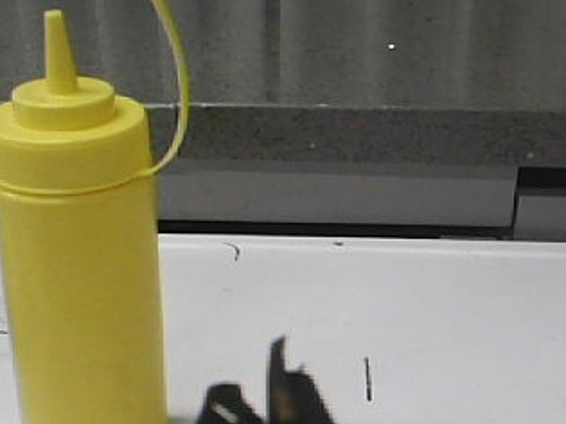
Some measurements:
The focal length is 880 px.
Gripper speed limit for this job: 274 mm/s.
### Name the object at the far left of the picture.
A yellow squeeze bottle

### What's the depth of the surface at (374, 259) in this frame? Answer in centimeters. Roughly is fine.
58 cm

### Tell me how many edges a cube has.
A cube has twelve edges.

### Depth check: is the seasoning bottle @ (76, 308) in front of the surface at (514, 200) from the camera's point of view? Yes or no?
yes

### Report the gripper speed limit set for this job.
The gripper speed limit is 274 mm/s.

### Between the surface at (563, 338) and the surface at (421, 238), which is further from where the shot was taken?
the surface at (421, 238)

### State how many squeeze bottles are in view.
Just one

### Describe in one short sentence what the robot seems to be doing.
The gripper seems to be moving near a squeeze bottle on a white surface, perhaps to pick it up.

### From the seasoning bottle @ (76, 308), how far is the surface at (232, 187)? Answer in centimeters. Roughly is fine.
28 cm

